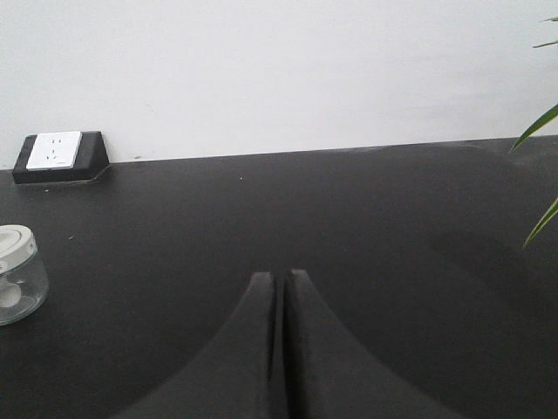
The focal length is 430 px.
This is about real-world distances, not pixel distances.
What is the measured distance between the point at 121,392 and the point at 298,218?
1.079 ft

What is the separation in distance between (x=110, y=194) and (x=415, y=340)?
0.555 m

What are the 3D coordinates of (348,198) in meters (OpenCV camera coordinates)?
(0.106, 0.004, 0.667)

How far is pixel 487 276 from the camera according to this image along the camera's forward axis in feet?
1.536

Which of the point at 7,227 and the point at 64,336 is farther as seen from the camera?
the point at 7,227

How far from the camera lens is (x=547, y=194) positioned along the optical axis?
0.643 m

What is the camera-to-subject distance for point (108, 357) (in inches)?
15.45

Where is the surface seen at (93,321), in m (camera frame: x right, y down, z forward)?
(-0.191, 0.128, 0.439)

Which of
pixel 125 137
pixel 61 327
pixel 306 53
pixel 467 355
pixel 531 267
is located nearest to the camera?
pixel 467 355

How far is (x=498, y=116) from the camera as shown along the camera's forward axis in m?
0.873

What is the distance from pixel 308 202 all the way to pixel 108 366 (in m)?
0.369

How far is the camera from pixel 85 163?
2.630ft

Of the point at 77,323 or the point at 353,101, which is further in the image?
the point at 353,101

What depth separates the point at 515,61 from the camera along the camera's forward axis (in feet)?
2.698

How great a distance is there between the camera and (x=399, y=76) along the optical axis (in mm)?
827

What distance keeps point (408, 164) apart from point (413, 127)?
0.130m

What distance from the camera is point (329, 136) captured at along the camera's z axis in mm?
879

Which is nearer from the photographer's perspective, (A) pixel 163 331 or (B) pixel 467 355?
(B) pixel 467 355

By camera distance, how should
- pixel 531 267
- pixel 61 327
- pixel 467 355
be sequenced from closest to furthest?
pixel 467 355, pixel 61 327, pixel 531 267

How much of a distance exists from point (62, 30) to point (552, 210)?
0.816 m

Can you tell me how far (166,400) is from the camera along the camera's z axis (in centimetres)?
6.5

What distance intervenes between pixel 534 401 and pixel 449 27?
665 mm

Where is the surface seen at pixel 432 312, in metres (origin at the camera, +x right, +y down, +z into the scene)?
(0.148, 0.115, 0.421)
